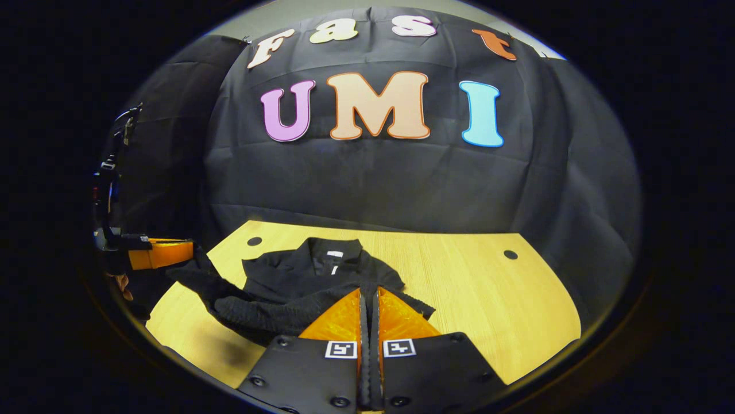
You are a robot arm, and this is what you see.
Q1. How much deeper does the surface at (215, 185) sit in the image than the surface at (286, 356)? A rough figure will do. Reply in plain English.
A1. Estimated 73 cm.

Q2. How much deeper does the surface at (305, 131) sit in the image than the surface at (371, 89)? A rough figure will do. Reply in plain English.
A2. Estimated 12 cm.

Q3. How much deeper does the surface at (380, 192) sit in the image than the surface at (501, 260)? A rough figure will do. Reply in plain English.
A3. Estimated 25 cm.

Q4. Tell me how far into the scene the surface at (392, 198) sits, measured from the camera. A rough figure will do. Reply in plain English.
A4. Depth: 67 cm.

